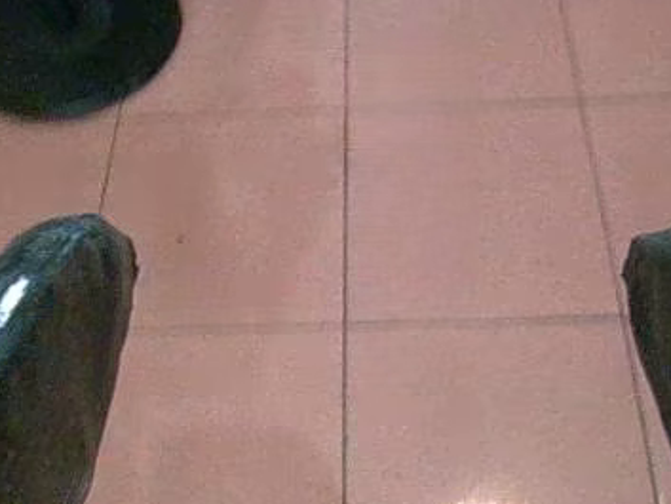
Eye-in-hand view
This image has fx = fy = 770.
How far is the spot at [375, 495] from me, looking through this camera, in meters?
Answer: 0.75m
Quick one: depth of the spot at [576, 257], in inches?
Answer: 33in
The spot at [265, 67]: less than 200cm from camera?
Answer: yes
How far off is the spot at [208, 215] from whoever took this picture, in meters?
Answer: 0.91m
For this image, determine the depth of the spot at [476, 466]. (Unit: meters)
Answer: 0.76m
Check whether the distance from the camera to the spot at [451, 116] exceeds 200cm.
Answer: no
